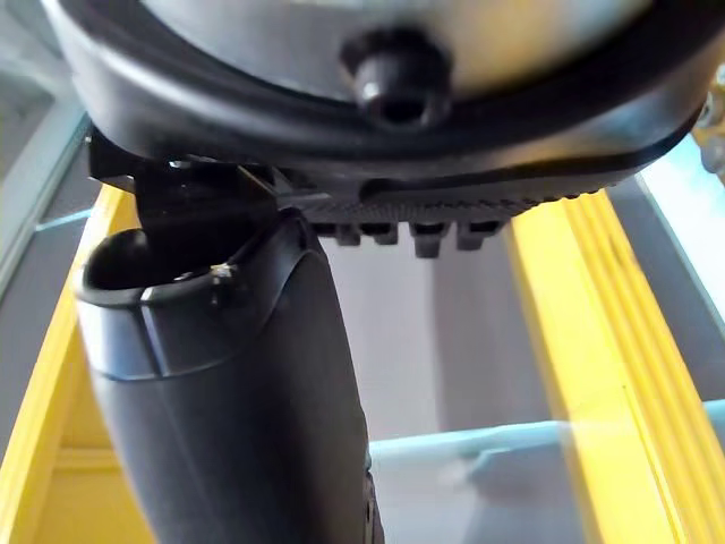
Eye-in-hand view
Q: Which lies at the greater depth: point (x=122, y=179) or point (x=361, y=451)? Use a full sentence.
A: Seen from the camera, of point (x=122, y=179) and point (x=361, y=451) the further one is point (x=361, y=451).
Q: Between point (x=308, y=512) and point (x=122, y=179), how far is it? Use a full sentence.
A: Taking depth into account, point (x=122, y=179) and point (x=308, y=512) are 0.077 meters apart.
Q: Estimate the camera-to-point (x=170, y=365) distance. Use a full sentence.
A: Seen from the camera, point (x=170, y=365) lies at a depth of 0.058 meters.
